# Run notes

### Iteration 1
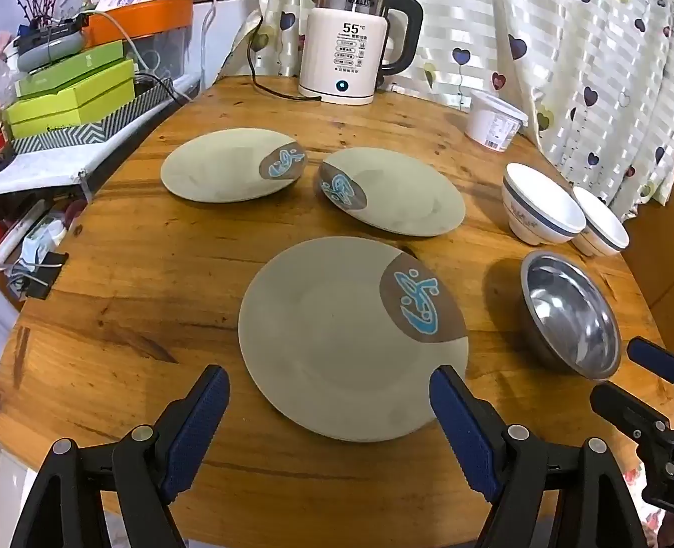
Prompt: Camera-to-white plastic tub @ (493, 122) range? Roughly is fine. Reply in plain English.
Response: 441 millimeters.

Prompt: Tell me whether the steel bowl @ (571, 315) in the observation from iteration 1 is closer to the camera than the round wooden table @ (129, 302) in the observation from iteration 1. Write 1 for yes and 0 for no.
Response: 0


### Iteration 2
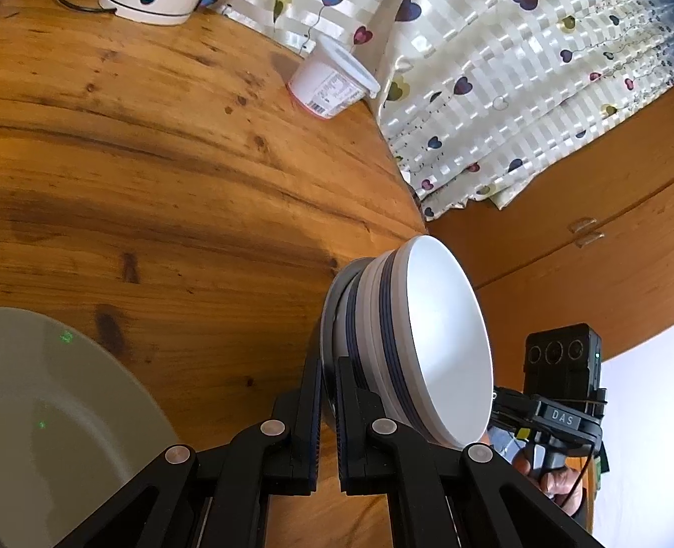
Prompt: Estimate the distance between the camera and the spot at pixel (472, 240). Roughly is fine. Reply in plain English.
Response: About 1044 millimeters.

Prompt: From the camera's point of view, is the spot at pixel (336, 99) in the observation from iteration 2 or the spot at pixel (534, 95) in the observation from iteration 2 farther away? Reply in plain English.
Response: I think the spot at pixel (534, 95) in the observation from iteration 2.

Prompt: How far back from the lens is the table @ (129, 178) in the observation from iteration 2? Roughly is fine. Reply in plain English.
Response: I'd estimate 161 millimeters.

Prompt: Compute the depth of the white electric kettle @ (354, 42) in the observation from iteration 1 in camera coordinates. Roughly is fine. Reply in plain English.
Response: 405 millimeters or so.

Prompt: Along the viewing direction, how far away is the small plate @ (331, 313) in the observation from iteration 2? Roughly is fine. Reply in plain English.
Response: The camera is 141 millimeters from the small plate @ (331, 313) in the observation from iteration 2.

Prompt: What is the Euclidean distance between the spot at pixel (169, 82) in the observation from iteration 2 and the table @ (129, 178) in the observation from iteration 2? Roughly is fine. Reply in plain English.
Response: Just about 135 millimeters.

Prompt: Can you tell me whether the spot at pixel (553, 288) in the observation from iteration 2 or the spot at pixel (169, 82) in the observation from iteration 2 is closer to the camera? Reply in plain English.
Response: The closer one is the spot at pixel (169, 82) in the observation from iteration 2.

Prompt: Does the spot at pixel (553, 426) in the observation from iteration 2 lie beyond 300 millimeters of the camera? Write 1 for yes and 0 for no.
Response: 0

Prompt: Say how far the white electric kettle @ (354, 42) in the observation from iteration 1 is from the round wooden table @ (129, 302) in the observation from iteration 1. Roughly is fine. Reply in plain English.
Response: That's roughly 494 millimeters.

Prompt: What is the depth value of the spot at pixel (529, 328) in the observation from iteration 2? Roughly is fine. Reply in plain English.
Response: Roughly 877 millimeters.

